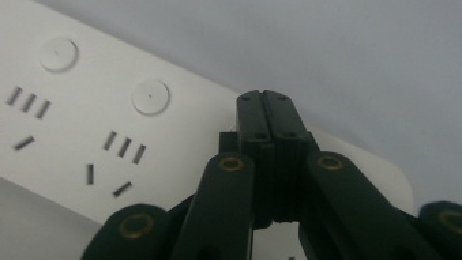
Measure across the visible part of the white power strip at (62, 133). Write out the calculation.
Actual size ~ 6.5 cm
Opposite edges: (36, 192), (107, 36)
Size in pixels = sqrt((107 - 36)**2 + (192 - 36)**2) = 171 px
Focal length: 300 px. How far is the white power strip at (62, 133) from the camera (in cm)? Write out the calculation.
Distance = focal length * actual size / size in pixels = 300 * 6.5 / 171 = 11.4 cm
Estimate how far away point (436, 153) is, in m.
0.156
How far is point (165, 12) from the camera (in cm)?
16.0
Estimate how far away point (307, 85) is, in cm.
15.8
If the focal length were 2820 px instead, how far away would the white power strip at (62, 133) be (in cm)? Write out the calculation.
Distance = focal length * actual size / size in pixels = 2820 * 6.5 / 171 = 107.2 cm
